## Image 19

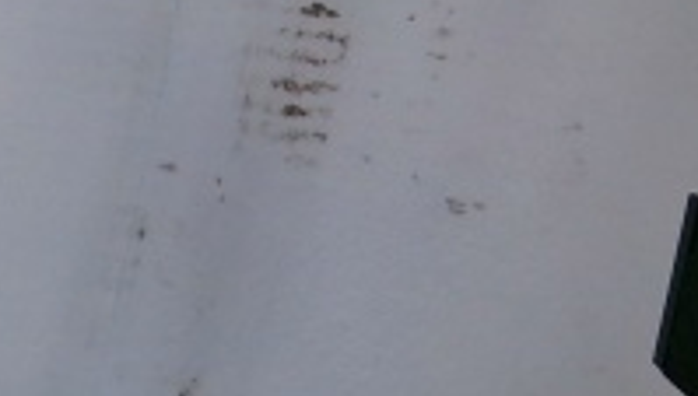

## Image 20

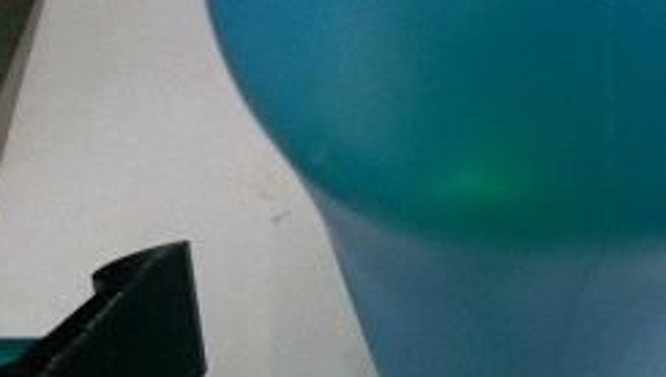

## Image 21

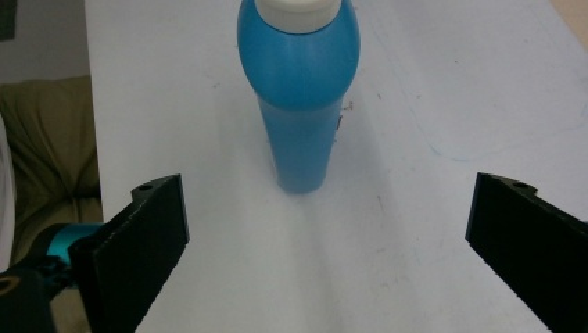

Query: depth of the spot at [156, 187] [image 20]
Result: 25.6 cm.
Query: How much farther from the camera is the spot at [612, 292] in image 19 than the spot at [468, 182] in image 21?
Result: 6.5 cm.
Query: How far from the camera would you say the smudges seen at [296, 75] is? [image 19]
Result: 33.3 cm.
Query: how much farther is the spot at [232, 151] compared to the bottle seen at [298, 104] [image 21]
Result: 15.7 cm.
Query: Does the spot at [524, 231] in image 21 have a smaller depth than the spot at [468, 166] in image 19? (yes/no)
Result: Yes.
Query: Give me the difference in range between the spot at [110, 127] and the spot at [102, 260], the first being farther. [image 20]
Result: 4.8 cm.
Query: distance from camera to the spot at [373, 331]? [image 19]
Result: 33.1 cm.
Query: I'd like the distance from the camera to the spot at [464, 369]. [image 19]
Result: 33.2 cm.
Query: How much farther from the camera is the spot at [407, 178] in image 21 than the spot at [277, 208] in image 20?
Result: 3.6 cm.
